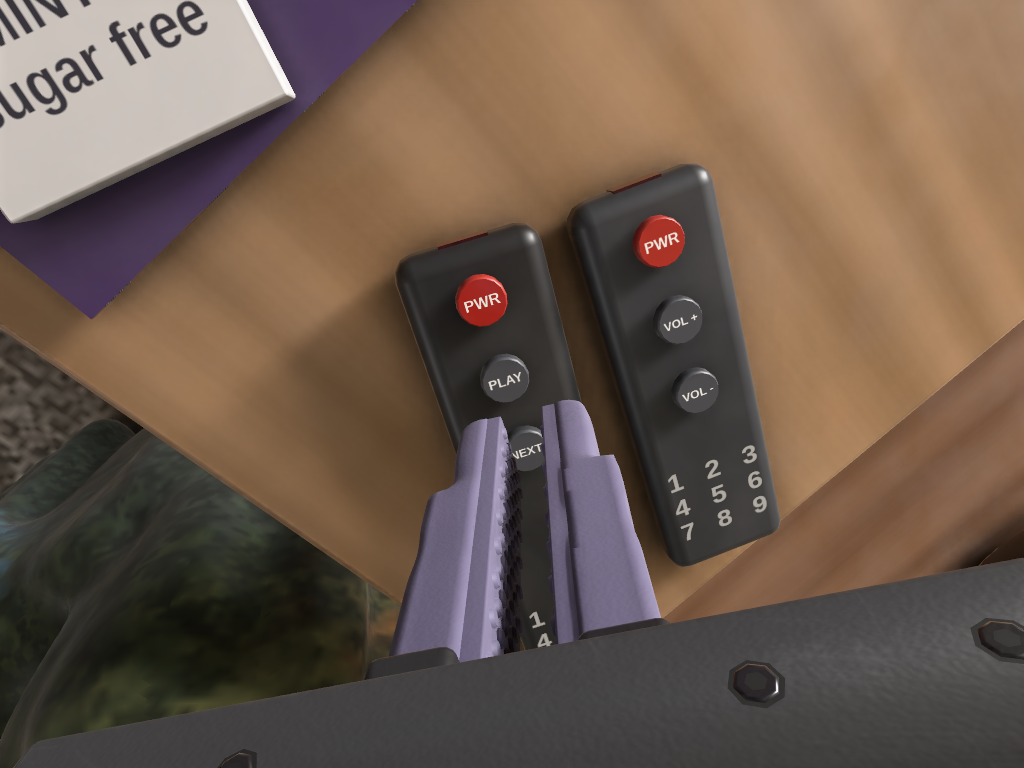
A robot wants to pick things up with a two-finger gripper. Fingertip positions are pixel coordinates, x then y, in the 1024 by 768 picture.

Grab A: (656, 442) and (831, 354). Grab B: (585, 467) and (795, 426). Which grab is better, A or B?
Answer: B

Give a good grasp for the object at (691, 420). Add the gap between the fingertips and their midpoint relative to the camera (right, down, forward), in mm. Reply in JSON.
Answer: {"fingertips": [[588, 413], [764, 345]], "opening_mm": 70, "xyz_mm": [61, -2, 224]}

